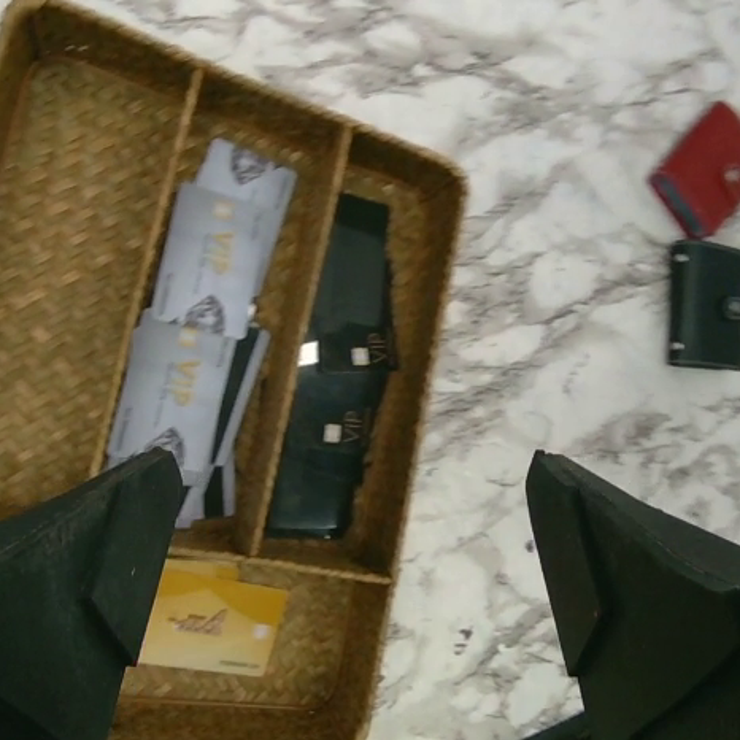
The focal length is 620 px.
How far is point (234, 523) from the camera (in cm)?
37.2
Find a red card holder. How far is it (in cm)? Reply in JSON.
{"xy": [709, 173], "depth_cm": 51.4}
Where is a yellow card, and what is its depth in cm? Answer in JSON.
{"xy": [213, 623], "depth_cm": 36.8}
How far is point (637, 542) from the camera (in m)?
0.092
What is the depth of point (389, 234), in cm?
42.3
